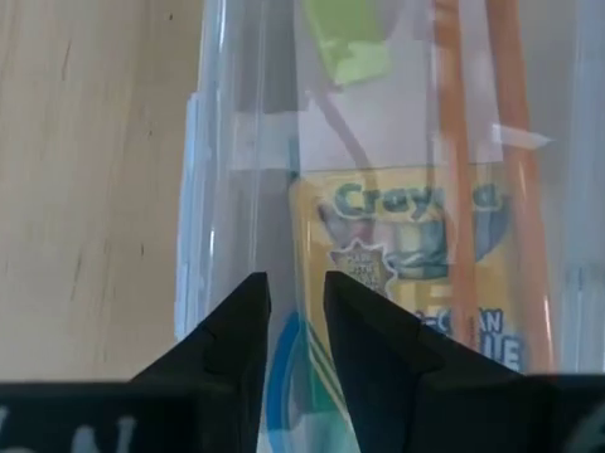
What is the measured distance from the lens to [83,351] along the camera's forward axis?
0.144m

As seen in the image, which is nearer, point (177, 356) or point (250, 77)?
point (177, 356)

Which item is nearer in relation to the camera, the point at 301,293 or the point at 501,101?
the point at 301,293

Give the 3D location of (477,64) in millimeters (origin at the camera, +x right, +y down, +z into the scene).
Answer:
(68, -63, 166)

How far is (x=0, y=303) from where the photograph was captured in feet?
0.459

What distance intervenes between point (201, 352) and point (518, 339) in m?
0.141

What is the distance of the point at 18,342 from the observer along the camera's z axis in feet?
0.463

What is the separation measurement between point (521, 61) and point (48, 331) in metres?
0.212

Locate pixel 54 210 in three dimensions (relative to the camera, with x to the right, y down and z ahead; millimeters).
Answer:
(-91, -6, 141)

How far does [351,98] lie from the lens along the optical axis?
0.155 metres

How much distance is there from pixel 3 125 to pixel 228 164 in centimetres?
8.4

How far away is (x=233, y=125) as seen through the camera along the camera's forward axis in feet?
0.499

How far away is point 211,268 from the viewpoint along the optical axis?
0.488ft

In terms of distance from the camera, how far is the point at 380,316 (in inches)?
3.06

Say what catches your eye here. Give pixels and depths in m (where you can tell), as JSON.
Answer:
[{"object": "blue-handled scissors", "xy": [282, 365], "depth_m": 0.145}, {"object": "orange pencil", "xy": [522, 191]}, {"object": "pale yellow-green scrap", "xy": [339, 37], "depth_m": 0.155}]

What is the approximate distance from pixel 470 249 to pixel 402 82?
0.224 feet

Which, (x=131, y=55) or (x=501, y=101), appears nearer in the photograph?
(x=131, y=55)

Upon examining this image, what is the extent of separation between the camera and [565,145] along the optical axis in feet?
0.575
